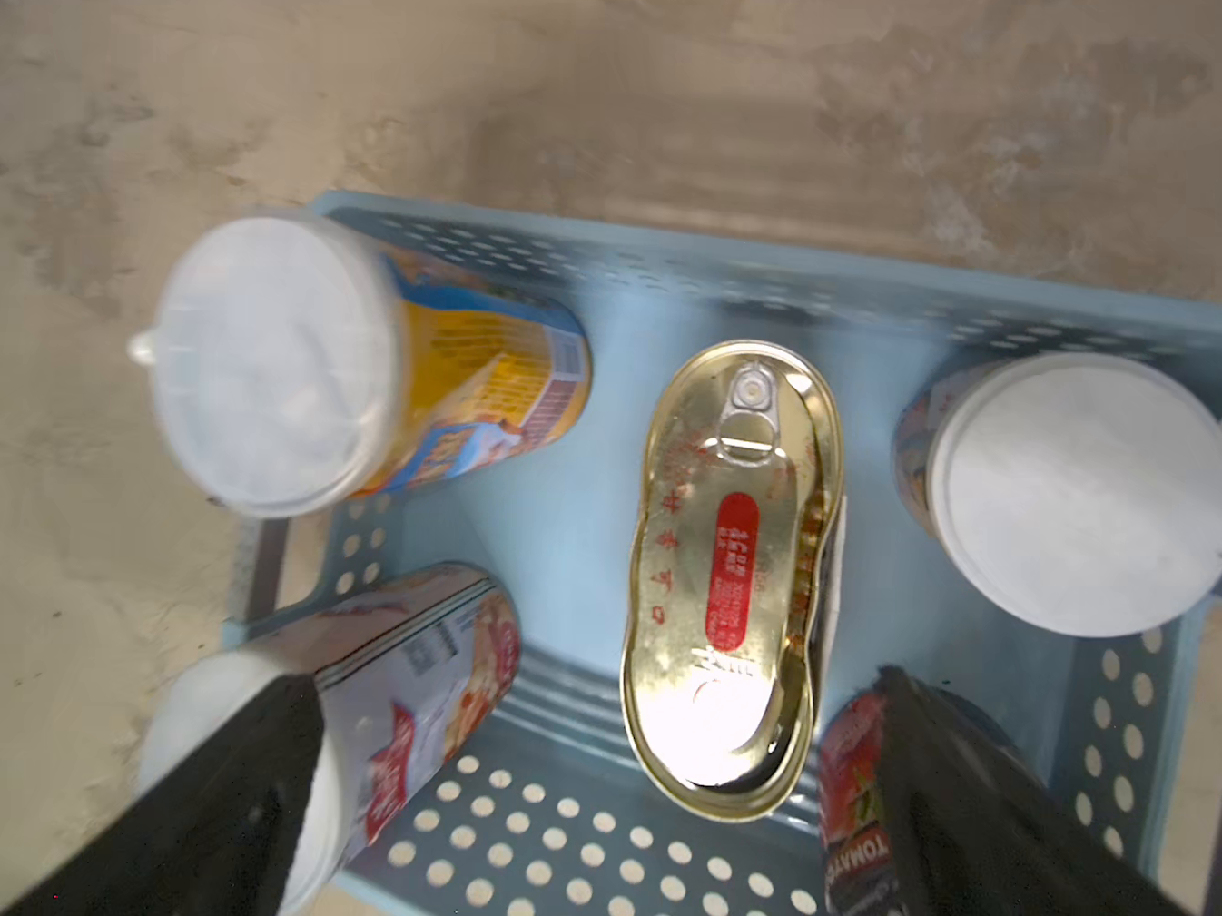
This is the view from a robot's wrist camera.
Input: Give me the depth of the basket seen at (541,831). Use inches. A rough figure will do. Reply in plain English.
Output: Maybe 9 in.
